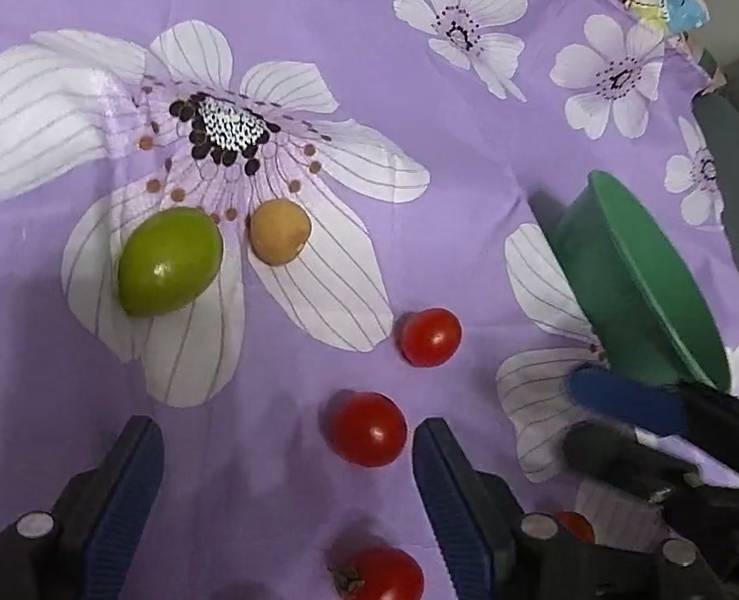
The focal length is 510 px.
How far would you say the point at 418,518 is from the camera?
189 millimetres

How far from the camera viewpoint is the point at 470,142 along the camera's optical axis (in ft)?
1.264

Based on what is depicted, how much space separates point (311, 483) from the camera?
0.556ft

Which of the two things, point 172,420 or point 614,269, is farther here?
point 614,269

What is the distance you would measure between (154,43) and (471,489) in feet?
0.904

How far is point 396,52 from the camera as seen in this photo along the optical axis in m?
0.430

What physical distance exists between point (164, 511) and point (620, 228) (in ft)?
1.421

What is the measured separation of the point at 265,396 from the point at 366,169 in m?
0.130

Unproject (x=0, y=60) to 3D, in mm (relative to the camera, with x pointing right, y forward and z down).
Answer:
(-142, 142, -98)

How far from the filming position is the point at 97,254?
0.133m

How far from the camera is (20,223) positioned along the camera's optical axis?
0.434 feet

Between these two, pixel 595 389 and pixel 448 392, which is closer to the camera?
pixel 595 389

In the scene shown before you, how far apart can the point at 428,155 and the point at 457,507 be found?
27.3 centimetres

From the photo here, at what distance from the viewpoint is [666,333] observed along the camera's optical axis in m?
0.267

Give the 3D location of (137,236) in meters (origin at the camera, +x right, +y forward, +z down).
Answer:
(-0.075, 0.150, -0.021)

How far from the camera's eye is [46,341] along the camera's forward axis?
4.77 inches

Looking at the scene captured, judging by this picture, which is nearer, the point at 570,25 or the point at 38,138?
the point at 38,138

